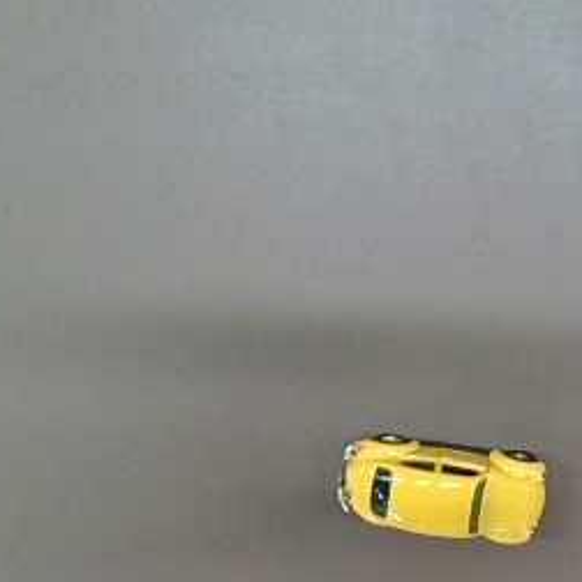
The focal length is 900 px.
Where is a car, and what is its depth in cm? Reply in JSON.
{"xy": [442, 493], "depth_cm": 45.3}
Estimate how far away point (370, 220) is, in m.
0.46
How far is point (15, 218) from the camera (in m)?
0.46
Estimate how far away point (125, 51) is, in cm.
43.6
